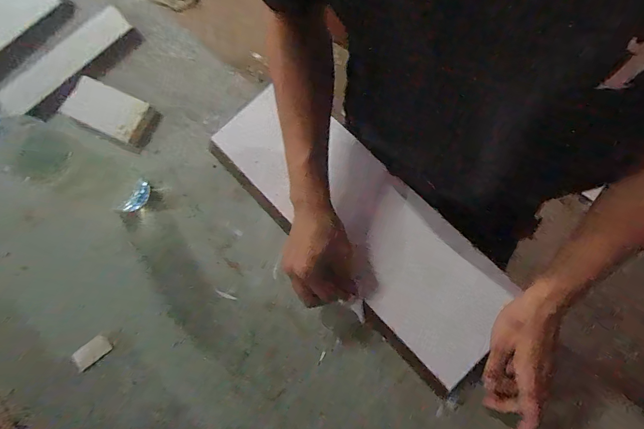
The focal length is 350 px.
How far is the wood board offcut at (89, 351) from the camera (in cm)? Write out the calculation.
Edge pixels: (74, 364), (108, 339)
Physical size ≈ 5.7 cm
Size in the image = √((108 − 74)² + (364 − 339)²) = 42 px
Distance = focal length × physical size ÷ size in the image = 350 × 5.7 ÷ 42 = 47.5 cm
